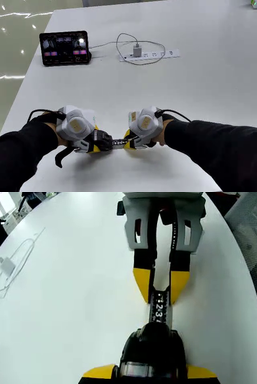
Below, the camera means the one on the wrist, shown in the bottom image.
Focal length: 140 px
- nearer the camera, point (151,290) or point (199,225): point (199,225)
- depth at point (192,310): 17 centimeters
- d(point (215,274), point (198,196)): 13 centimeters
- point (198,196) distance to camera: 10 centimeters
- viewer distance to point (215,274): 19 centimeters
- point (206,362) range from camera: 13 centimeters
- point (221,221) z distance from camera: 26 centimeters
